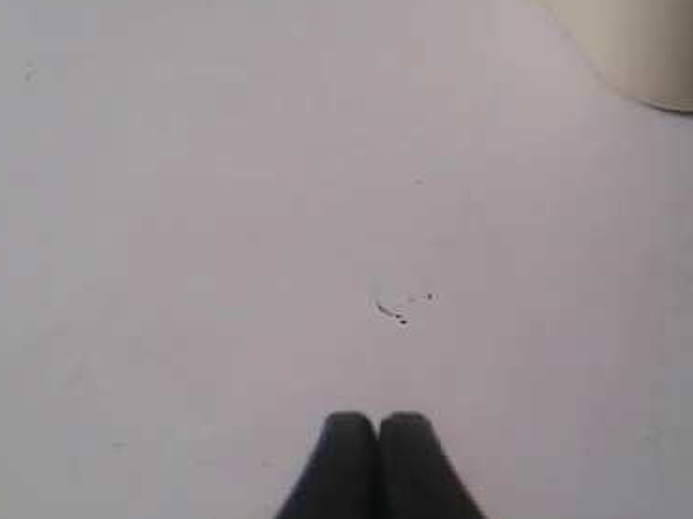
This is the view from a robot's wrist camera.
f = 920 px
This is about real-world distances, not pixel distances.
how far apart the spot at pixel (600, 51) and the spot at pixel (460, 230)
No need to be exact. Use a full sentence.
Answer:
A straight line from the spot at pixel (600, 51) to the spot at pixel (460, 230) would be 13 centimetres long.
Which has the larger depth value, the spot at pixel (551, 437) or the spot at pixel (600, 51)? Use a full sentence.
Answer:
Of the spot at pixel (551, 437) and the spot at pixel (600, 51), the more remote from the camera is the spot at pixel (600, 51).
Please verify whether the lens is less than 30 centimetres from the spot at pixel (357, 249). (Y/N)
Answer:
N
